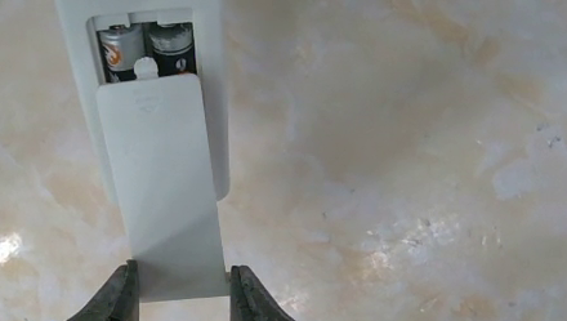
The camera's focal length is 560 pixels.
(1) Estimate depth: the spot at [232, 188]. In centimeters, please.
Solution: 24 cm
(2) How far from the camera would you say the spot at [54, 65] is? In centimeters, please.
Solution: 24 cm
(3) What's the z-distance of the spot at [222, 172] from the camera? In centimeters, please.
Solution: 14 cm
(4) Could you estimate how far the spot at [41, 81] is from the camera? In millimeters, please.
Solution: 240 mm
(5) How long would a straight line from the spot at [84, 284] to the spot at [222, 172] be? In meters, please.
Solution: 0.15 m
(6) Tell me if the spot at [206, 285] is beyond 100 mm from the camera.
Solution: yes
